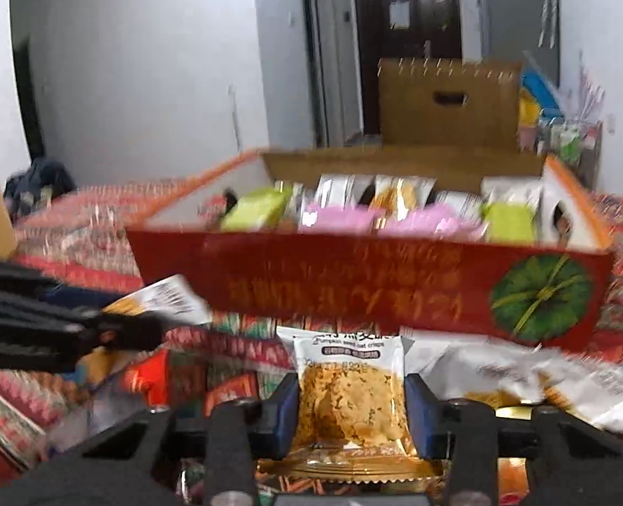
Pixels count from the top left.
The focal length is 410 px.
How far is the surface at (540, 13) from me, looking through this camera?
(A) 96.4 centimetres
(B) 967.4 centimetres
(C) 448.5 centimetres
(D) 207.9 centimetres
(D)
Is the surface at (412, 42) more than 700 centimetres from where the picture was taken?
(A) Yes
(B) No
(B)
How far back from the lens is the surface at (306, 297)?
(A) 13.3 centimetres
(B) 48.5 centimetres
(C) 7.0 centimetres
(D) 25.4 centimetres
(D)
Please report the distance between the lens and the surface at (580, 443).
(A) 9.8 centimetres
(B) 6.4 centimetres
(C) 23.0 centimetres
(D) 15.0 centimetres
(B)
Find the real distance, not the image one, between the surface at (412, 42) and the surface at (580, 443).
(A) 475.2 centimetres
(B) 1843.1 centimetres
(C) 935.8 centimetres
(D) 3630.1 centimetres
(A)
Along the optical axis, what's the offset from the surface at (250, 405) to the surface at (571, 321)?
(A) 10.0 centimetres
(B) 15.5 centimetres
(A)
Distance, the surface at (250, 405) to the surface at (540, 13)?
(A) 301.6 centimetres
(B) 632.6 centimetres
(A)
